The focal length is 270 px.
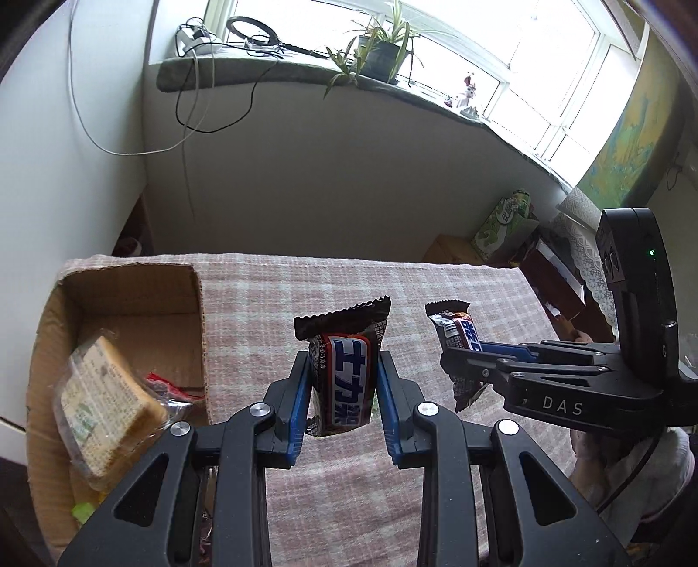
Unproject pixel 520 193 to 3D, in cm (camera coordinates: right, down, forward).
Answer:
(63.8, -34.8, 77.2)

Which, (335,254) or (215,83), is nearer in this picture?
(215,83)

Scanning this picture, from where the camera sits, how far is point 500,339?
0.348m

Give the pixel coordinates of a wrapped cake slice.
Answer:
(105, 401)

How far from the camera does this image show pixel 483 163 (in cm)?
69.0

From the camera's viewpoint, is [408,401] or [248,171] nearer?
[408,401]

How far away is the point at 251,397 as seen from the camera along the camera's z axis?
21.2cm

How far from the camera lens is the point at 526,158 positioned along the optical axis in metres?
0.688

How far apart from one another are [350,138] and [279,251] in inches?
15.55

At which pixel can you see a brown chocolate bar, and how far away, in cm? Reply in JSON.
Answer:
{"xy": [345, 375], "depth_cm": 10.3}

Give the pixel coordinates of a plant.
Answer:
(380,48)

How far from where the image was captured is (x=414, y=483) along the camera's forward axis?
7.73 inches

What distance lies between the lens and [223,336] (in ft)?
0.778

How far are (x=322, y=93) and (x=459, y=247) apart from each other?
0.717 m

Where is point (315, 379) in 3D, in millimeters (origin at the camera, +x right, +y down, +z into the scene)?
(-12, 37, 106)

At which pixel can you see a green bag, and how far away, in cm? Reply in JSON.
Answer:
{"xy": [506, 223], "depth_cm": 81.5}

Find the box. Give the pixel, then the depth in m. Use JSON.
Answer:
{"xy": [131, 301], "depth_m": 0.201}

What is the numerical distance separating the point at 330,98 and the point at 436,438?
2.032 feet

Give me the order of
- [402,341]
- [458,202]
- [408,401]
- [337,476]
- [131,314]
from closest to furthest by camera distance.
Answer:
[408,401] < [337,476] < [131,314] < [402,341] < [458,202]

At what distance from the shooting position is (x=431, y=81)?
0.974m

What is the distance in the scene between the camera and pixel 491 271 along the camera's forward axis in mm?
454

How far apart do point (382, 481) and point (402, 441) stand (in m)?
0.178
